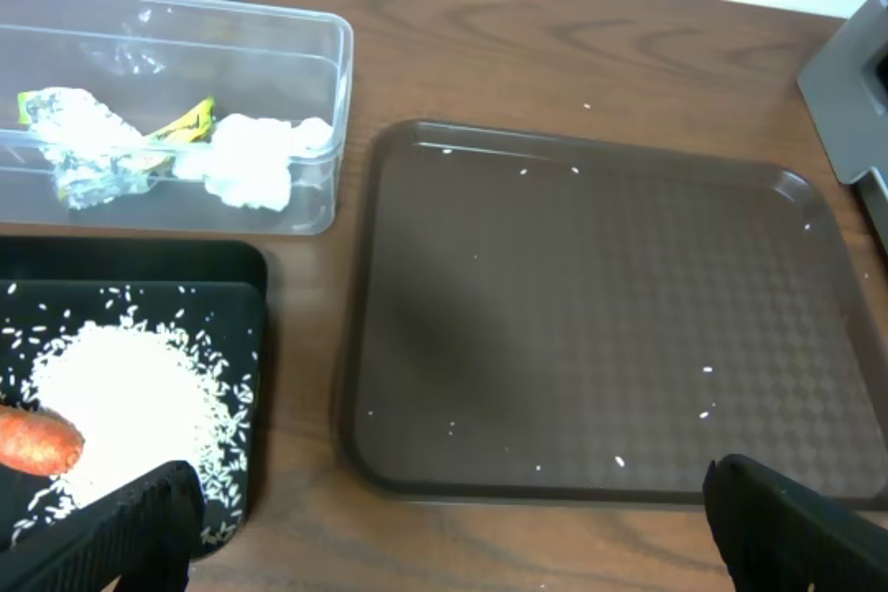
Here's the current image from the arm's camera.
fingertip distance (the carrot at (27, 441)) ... 31 centimetres.
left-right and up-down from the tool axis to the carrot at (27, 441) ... Left by 23 centimetres, down by 13 centimetres.
